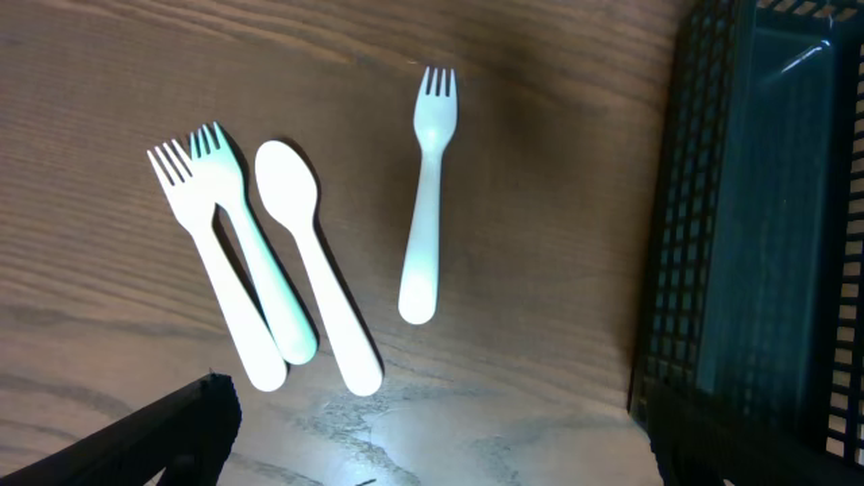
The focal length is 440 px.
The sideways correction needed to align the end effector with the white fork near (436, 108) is 0.1 cm to the right.
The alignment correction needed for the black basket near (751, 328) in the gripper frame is 19.1 cm to the right and 8.9 cm down.
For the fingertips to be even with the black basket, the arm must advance 14.3 cm.
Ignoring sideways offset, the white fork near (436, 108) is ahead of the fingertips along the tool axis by 20.6 cm.
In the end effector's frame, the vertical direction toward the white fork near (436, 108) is up.
